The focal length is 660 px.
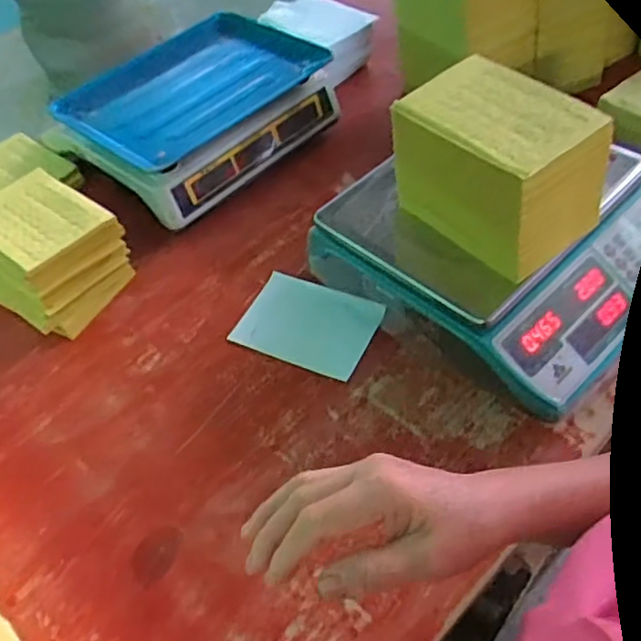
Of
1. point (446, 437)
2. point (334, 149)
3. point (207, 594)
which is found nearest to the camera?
point (207, 594)

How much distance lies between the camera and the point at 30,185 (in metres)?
0.79

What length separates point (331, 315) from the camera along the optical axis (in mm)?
743

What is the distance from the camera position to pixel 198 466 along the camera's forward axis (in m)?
0.64

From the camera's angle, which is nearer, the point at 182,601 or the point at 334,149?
the point at 182,601

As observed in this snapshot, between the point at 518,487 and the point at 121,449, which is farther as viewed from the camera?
the point at 121,449

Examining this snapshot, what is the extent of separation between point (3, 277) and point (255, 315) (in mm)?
298

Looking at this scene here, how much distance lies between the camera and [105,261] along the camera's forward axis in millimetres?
761

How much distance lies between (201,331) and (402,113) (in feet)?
1.06

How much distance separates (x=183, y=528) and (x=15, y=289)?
35.5 cm

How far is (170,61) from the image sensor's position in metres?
0.97

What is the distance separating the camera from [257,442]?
651mm

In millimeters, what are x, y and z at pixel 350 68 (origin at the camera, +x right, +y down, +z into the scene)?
(48, -410, 1072)

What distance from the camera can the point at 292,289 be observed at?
0.77m

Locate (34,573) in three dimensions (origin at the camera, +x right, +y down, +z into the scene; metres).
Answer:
(-0.256, 0.226, 0.590)

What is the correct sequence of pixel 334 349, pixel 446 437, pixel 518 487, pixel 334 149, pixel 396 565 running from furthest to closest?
1. pixel 334 149
2. pixel 334 349
3. pixel 446 437
4. pixel 518 487
5. pixel 396 565

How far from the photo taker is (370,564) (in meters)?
0.36

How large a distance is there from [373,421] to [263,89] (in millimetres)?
503

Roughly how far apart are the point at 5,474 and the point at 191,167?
40.8 cm

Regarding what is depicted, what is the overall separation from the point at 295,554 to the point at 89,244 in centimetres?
49.2

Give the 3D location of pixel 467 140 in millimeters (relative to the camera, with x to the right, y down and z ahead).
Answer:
(131, -161, 588)

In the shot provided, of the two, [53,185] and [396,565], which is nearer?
[396,565]

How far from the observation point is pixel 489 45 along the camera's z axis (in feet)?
2.83
